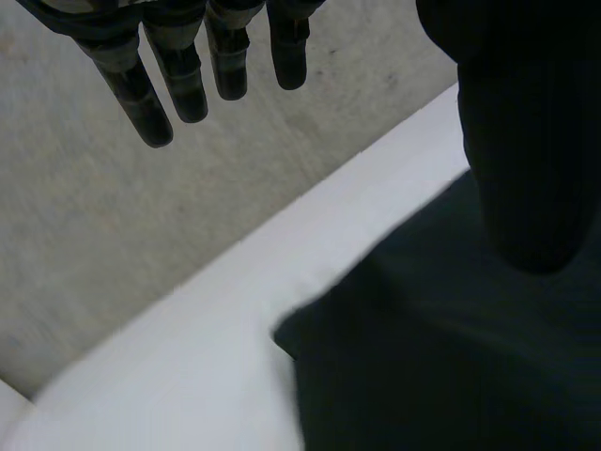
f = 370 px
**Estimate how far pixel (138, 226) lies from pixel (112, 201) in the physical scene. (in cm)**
Just about 5.3 cm.

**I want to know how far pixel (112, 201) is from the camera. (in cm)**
Depth: 54.8 cm.

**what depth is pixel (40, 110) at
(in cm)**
49.7 cm, roughly.

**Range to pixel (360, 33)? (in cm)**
The depth is 61.2 cm.

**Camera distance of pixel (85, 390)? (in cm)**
Roughly 47.9 cm from the viewpoint.

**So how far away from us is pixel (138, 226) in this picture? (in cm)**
Its depth is about 56.8 cm.

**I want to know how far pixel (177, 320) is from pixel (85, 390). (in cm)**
I'd say 14.5 cm.

